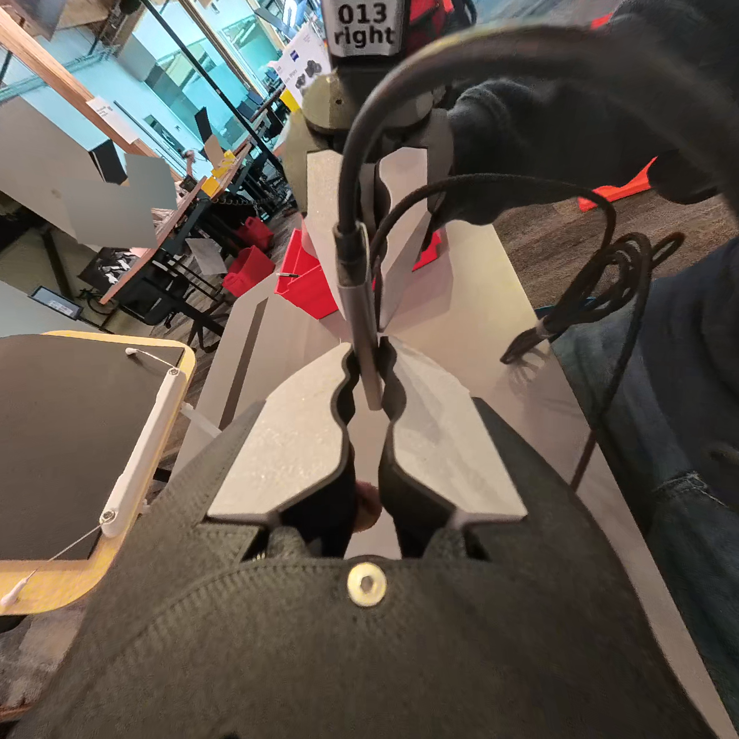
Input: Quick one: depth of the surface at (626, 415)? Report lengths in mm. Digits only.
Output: 298
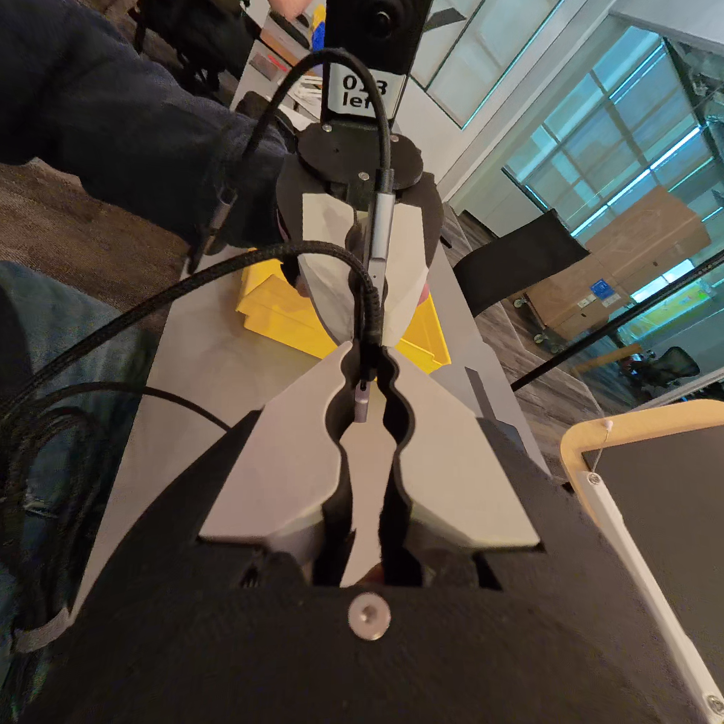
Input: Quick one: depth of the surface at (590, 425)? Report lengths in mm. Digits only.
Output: 433
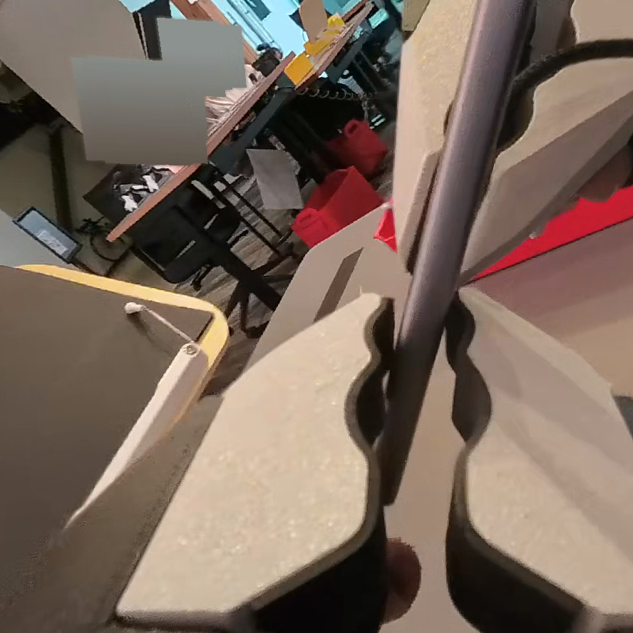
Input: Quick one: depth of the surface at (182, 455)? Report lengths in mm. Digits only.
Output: 87
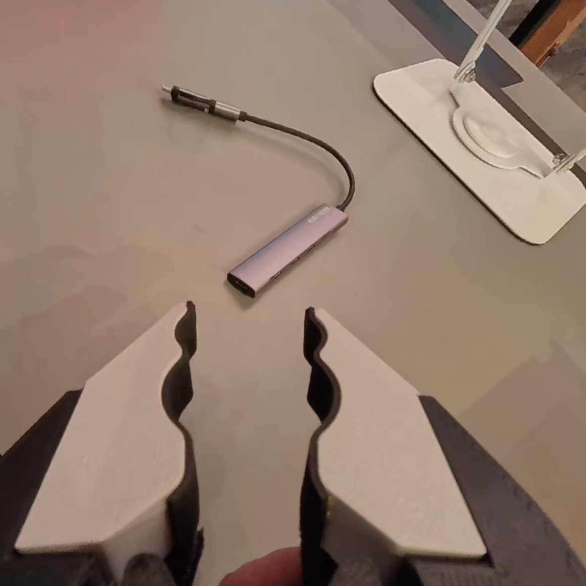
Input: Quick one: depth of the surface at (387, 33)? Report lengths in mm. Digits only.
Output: 519
